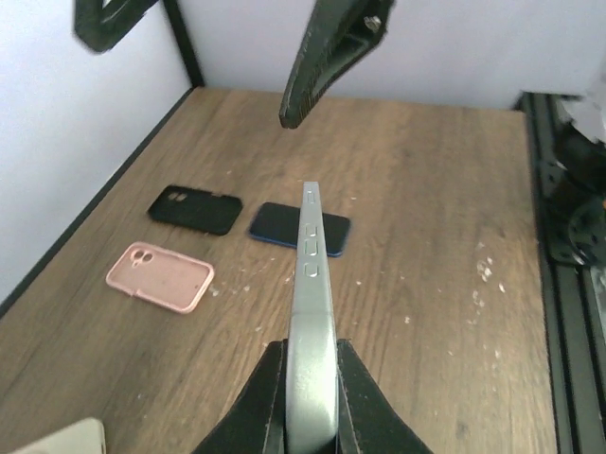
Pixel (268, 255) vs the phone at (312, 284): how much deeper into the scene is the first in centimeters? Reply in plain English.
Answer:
The depth of pixel (268, 255) minus the depth of the phone at (312, 284) comes out to 44.8 centimeters.
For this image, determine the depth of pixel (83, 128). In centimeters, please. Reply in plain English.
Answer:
From the viewpoint of this photo, pixel (83, 128) is 64.3 centimeters away.
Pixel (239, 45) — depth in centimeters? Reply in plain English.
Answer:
The camera sees pixel (239, 45) at a depth of 83.1 centimeters.
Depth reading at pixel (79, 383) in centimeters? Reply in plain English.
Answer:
Along the camera's viewing axis, pixel (79, 383) is 44.8 centimeters out.
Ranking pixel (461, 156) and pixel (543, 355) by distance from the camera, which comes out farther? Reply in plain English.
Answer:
Comparing pixel (461, 156) with pixel (543, 355), the object at greater depth is pixel (461, 156).
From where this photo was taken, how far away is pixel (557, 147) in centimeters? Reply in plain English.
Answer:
Pixel (557, 147) appears at a camera distance of 46.3 centimeters.
